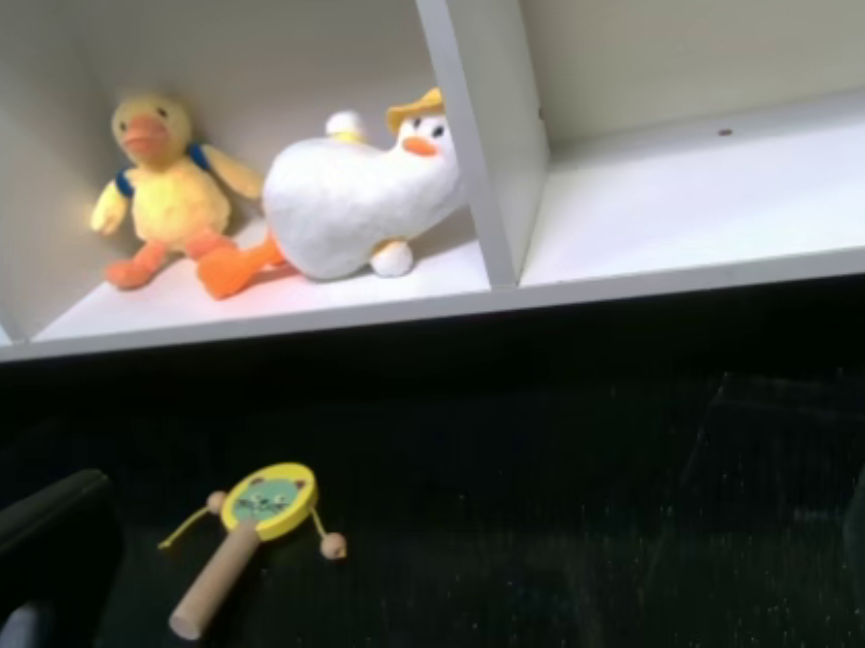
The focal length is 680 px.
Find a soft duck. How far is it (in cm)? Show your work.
Pixel: (356, 197)
Edge pixels: (308, 140), (342, 274)
Span in pixels = sqrt((342 - 308)**2 + (274 - 140)**2) = 138 px
Actual span ~ 7.3 cm
Depth = focal length * actual span / span in pixels = 680 * 7.3 / 138 = 36.0 cm
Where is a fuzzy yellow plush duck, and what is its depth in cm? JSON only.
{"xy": [172, 192], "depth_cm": 45.4}
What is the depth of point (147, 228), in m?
0.46
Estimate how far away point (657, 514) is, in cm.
29.4
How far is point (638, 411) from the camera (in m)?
0.35
